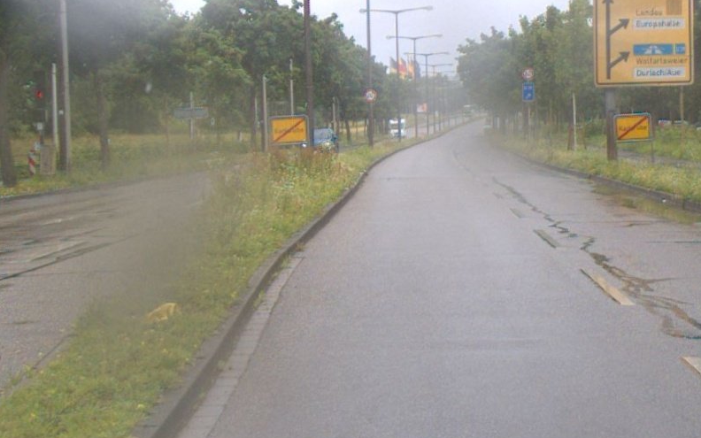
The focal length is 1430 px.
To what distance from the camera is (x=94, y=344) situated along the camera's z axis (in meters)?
8.76

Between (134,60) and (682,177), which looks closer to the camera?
(682,177)

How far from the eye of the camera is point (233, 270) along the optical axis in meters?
13.2

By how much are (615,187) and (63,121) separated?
21.4m

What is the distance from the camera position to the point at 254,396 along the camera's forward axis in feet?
26.2

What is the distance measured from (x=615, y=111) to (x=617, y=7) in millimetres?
5898

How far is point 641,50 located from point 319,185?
17458 millimetres

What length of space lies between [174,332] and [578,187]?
29998 millimetres

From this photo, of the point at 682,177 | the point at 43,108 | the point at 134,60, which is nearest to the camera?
the point at 682,177

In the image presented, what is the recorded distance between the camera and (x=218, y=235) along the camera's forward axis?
1565 cm

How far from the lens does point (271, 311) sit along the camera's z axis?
11743mm

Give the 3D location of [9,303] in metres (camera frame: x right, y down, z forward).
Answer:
(-3.00, 0.71, 12.99)

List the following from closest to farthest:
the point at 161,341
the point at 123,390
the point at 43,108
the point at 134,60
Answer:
the point at 123,390, the point at 161,341, the point at 43,108, the point at 134,60

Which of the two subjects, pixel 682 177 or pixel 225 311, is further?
pixel 682 177

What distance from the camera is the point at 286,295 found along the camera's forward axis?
12709mm

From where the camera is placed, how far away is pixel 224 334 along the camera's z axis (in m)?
9.54

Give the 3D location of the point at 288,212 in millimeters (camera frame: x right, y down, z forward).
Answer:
(-860, -94, 20362)

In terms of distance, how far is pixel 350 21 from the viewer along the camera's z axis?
121 ft

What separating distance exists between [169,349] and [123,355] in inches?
11.1

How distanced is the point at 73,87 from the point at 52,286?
124 feet

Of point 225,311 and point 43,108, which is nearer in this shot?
point 225,311

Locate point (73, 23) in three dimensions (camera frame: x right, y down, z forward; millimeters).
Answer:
(-10618, -7170, 55450)

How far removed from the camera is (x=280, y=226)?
18626mm
